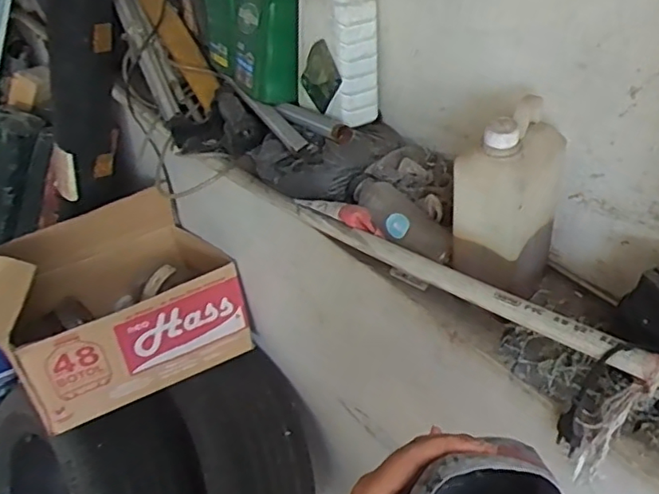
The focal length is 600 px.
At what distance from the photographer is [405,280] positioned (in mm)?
661

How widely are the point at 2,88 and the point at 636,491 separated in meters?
1.489

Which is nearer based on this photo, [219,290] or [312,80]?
[312,80]

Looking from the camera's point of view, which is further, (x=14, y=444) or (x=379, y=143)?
(x=14, y=444)

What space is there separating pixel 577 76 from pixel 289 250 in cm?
45.2

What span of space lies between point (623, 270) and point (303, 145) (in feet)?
1.237

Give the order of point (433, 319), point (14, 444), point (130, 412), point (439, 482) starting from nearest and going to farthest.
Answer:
1. point (439, 482)
2. point (433, 319)
3. point (130, 412)
4. point (14, 444)

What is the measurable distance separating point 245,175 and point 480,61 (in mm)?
353

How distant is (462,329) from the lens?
0.599 meters

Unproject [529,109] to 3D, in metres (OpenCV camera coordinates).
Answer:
(0.174, -0.120, 0.508)

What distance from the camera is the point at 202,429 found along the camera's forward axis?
105.3 centimetres

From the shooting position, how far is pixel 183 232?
1.231 m

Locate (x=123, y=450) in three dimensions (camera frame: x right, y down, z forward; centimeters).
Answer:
(-34.6, 34.3, 102.9)

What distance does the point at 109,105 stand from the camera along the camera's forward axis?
1.117 m

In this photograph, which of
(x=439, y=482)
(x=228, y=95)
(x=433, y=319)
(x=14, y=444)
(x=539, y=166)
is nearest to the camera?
(x=439, y=482)

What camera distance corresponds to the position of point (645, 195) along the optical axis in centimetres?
51.7

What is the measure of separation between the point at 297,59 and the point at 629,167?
422mm

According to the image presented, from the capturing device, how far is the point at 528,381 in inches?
21.46

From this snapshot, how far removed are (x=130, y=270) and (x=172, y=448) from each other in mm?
380

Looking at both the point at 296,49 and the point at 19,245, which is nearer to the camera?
the point at 296,49

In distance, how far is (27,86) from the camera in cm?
144.5

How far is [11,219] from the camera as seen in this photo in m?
1.403

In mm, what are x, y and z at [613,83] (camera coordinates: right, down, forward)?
(240, -139, 490)
